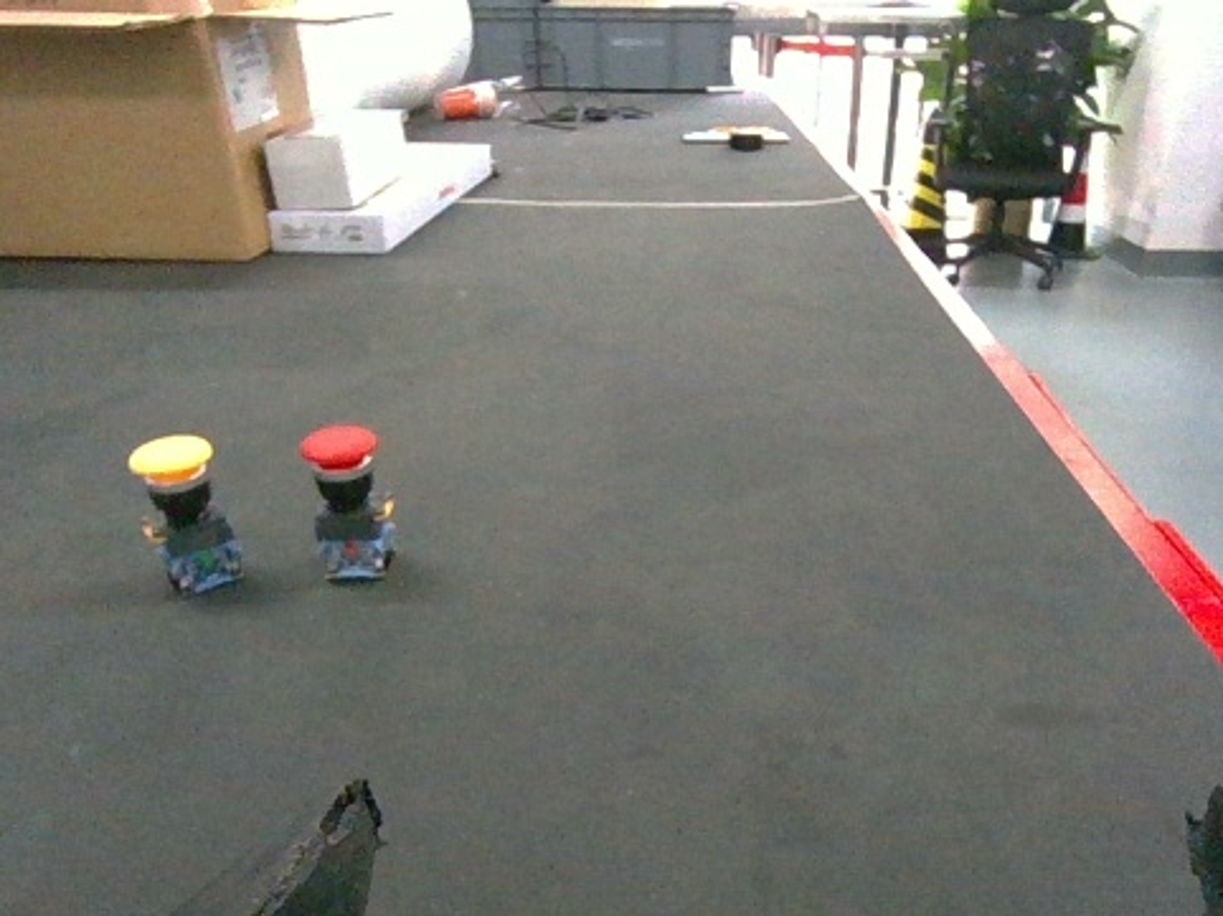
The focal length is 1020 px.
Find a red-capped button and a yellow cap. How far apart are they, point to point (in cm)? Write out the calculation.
Red-capped button: at (338, 447), depth ≈ 52.0 cm
Yellow cap: at (173, 460), depth ≈ 50.7 cm
Offset across the image ≈ 7.8 cm
Depth offset = 52.0 - 50.7 = 1.3 cm
Straight-line distance = √(offset across the image² + depth offset²) = √(7.8² + 1.3²) = 7.9 cm
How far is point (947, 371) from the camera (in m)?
0.875
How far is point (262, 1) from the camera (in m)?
1.258
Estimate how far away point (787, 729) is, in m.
0.453
